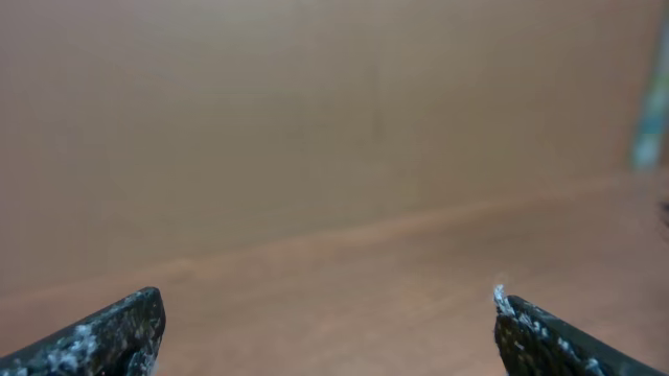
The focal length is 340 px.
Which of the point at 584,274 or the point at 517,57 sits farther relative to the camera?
the point at 517,57

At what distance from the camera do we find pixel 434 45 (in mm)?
622

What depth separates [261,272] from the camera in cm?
53.4

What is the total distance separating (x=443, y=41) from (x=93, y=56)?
22.48 inches

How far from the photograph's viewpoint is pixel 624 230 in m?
0.558

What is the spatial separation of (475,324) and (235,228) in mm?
417

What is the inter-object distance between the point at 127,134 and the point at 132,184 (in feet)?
0.265

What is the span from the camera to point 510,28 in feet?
2.145

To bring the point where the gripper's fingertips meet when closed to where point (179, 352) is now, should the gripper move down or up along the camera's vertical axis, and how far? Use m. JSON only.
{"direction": "down", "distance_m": 0.155}

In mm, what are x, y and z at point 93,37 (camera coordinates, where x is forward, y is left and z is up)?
(476, 343, 215)

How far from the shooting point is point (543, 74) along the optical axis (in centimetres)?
70.5

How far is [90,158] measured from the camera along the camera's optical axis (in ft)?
1.698

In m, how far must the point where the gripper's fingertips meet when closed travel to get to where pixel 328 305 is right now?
0.368

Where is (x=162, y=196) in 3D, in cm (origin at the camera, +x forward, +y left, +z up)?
(56.3, 28.8, -1.4)

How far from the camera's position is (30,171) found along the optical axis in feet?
1.647

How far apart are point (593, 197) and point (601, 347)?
785mm

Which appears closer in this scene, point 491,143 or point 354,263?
point 354,263

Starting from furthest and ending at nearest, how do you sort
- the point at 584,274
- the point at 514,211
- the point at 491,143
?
the point at 491,143 → the point at 514,211 → the point at 584,274

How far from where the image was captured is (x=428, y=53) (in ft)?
2.045

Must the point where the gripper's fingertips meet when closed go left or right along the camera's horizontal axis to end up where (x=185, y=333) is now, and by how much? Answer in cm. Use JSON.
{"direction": "left", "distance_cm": 18.4}

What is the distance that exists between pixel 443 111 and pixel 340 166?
0.766 ft

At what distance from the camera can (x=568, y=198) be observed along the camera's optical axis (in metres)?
0.694

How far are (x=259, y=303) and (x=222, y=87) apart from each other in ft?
1.109

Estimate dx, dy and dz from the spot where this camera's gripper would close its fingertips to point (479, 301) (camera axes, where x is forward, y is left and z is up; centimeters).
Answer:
(33.0, -18.2, -10.8)

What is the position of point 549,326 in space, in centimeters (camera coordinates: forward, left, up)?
(7.4, -4.7, -3.1)

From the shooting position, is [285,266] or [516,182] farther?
[516,182]

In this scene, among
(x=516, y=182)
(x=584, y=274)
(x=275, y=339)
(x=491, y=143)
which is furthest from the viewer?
(x=516, y=182)
